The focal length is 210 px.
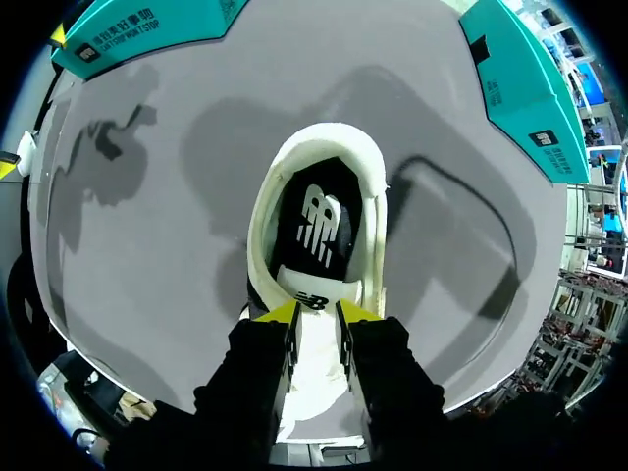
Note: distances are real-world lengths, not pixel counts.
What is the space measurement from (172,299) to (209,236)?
96mm

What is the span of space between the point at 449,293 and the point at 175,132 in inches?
15.29

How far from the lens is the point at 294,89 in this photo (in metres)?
0.183

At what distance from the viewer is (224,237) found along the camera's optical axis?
188 mm

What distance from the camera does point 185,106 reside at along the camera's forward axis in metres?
0.168

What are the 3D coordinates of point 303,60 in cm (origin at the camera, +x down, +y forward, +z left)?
(-18.7, 17.9, 1.7)

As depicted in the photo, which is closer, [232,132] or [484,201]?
[232,132]

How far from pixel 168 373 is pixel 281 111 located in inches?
15.17

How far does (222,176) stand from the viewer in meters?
0.183

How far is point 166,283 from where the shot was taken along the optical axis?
18.3 cm

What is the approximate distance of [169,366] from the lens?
18.9cm

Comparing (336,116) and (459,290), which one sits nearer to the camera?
(336,116)

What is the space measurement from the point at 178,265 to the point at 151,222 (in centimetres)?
5.8

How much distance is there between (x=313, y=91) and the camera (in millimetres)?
185

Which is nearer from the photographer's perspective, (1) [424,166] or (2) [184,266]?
(2) [184,266]

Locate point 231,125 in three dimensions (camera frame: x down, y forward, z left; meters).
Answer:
(-0.101, 0.178, 0.088)

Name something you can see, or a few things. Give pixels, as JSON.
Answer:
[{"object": "tongue", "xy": [315, 294]}, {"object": "dark insole", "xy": [315, 232]}]

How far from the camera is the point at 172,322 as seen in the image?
7.36 inches
